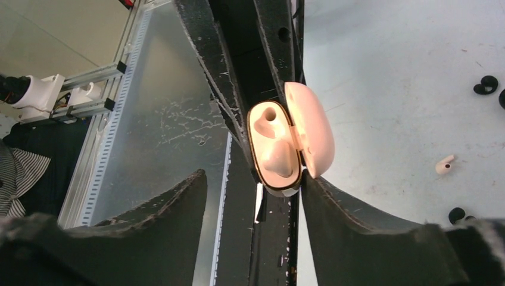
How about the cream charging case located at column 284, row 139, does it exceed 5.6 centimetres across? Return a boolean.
False

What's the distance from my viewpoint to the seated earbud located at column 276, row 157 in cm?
12.5

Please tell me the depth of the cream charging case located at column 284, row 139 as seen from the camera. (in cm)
13.0

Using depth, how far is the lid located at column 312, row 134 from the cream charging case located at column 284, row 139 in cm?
1.7

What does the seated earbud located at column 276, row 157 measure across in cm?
1.5

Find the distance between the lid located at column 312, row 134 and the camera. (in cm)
11.7

